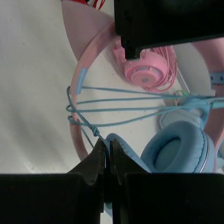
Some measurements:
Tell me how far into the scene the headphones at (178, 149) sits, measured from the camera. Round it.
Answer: 0.19 m
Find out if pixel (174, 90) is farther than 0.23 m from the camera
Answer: yep
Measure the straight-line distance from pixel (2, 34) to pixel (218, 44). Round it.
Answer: 0.36 m
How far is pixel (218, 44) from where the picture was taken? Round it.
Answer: 0.17 m
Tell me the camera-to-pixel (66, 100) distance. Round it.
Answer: 0.39 m
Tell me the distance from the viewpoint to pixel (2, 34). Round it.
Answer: 0.35 m
